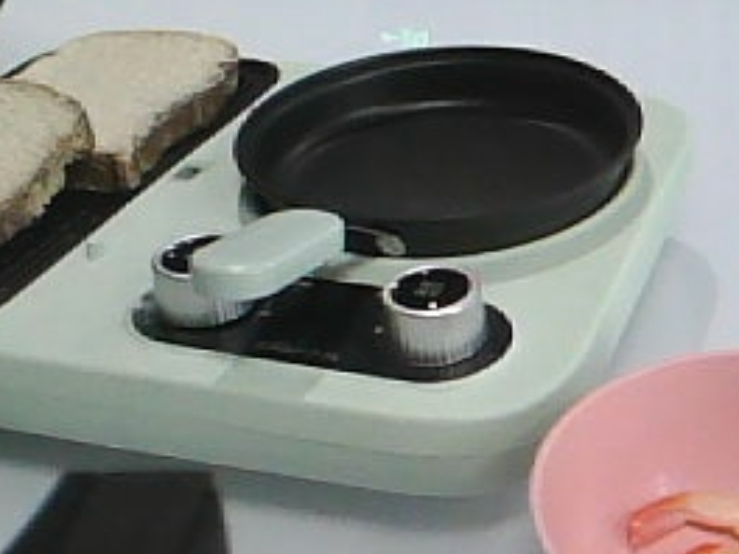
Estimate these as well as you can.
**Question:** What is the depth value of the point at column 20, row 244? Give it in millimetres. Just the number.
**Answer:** 543

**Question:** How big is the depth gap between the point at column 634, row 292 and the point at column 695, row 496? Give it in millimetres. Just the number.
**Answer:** 77

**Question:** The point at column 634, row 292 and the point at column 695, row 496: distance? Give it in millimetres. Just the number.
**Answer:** 100

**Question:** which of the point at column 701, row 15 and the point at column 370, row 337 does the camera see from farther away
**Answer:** point at column 701, row 15

